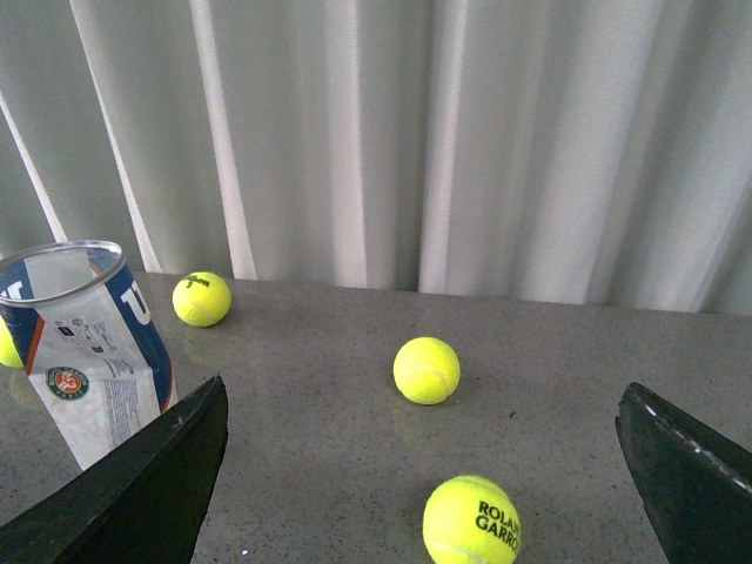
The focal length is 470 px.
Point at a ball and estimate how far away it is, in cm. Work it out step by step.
Position in the image: (470, 519)
Opposite edges: (422, 519), (519, 519)
Apparent span = 519 - 422 = 97 px
Real span ≈ 6.6 cm
Distance from the camera = focal length · real span / apparent span = 470 · 6.6 / 97 = 32.0 cm
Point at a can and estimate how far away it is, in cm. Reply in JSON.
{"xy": [88, 346], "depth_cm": 27.3}
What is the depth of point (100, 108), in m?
0.599
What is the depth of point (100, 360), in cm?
28.1
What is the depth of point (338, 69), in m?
0.530
